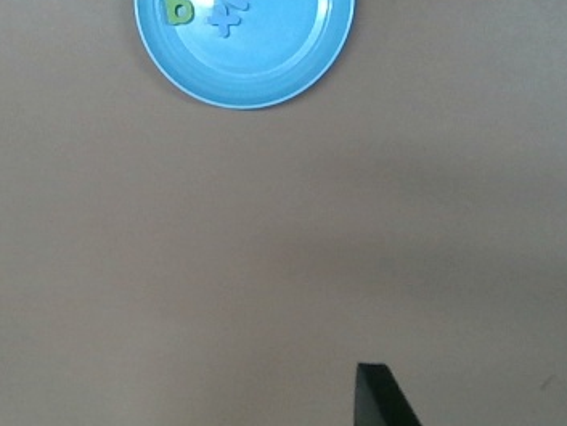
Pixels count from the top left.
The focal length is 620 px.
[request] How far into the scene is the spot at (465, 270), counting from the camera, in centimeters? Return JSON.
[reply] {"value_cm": 64.7}
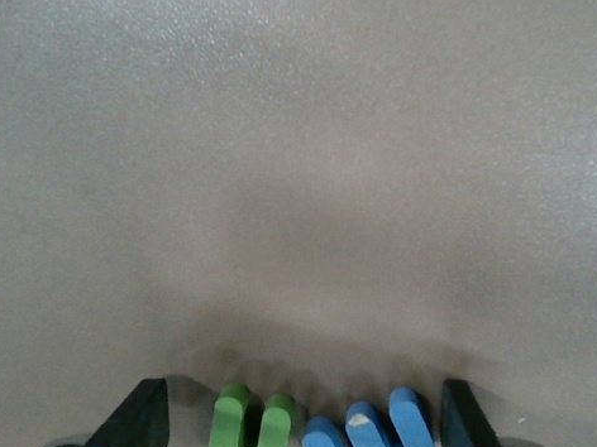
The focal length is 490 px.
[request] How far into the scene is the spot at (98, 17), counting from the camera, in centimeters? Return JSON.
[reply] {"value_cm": 13.5}
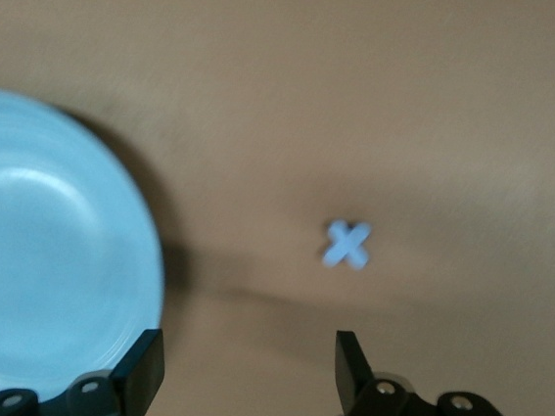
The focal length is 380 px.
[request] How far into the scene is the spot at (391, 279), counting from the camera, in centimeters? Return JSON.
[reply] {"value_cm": 22.4}
